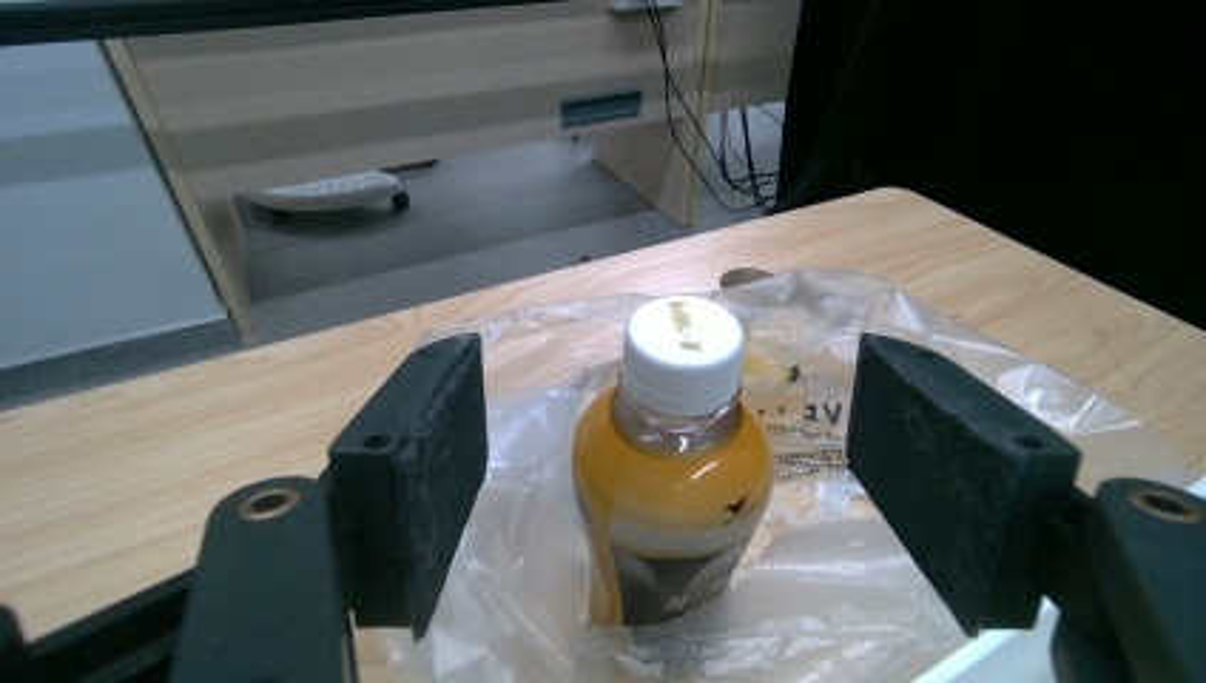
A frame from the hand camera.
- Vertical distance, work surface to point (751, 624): 9.0 cm
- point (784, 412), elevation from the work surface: 2.4 cm
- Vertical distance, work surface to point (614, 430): 13.4 cm
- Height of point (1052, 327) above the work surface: 0.0 cm
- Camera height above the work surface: 25.5 cm
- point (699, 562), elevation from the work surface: 10.6 cm
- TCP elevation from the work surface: 18.0 cm
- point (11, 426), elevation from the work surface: 0.0 cm
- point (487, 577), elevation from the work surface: 7.2 cm
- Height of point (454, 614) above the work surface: 7.3 cm
